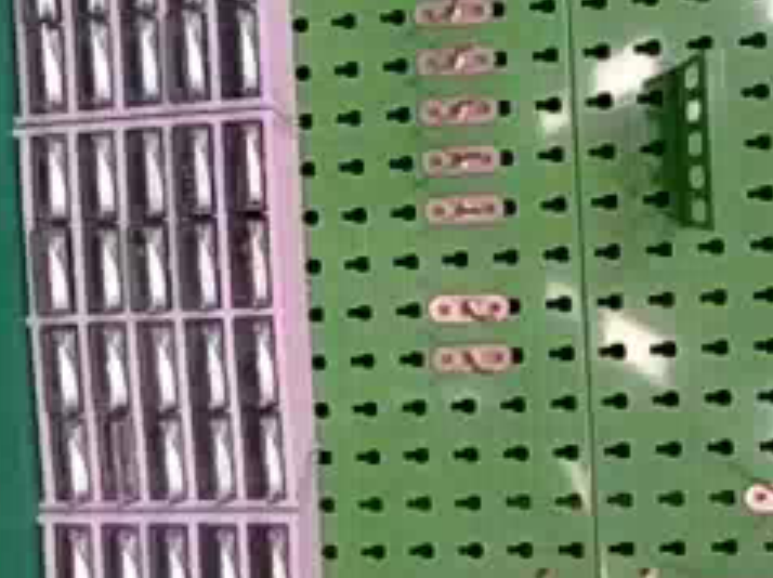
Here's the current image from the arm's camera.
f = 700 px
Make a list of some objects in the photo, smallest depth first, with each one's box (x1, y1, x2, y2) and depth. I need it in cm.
shiny metal part: [260, 412, 286, 503], 57.4 cm
shiny metal part: [179, 10, 211, 101], 57.7 cm
shiny metal part: [250, 318, 279, 409], 57.7 cm
shiny metal part: [211, 416, 237, 503], 58.4 cm
shiny metal part: [133, 16, 162, 104], 58.6 cm
shiny metal part: [159, 419, 188, 503], 58.7 cm
shiny metal part: [88, 227, 123, 312], 59.0 cm
shiny metal part: [101, 328, 130, 412], 59.1 cm
shiny metal part: [32, 136, 71, 221], 59.5 cm
shiny metal part: [42, 328, 81, 416], 59.6 cm
shiny metal part: [422, 146, 500, 179], 70.6 cm
shiny metal part: [425, 195, 507, 224], 70.8 cm
shiny metal part: [419, 45, 497, 75], 71.0 cm
shiny metal part: [419, 97, 500, 127], 71.1 cm
shiny metal part: [429, 295, 510, 325], 71.1 cm

